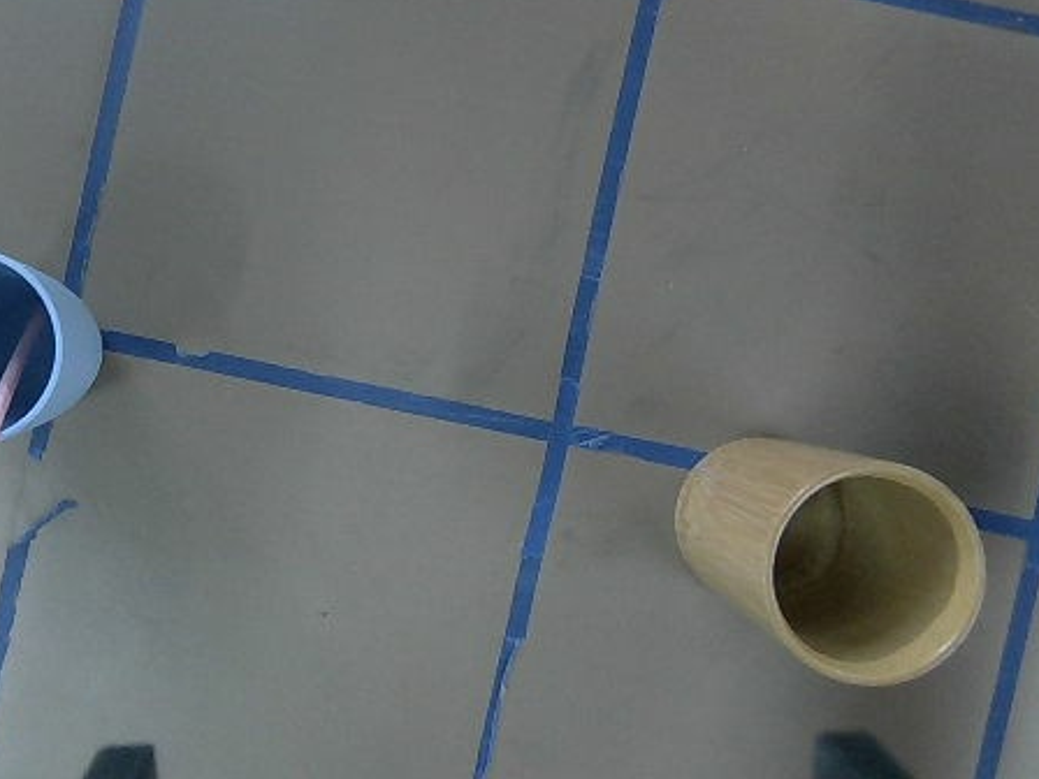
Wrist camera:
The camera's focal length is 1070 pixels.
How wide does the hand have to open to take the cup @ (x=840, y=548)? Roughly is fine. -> 8 cm.
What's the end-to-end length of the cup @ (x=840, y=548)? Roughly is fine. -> 14 cm.
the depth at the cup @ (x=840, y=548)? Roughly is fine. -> 51 cm.
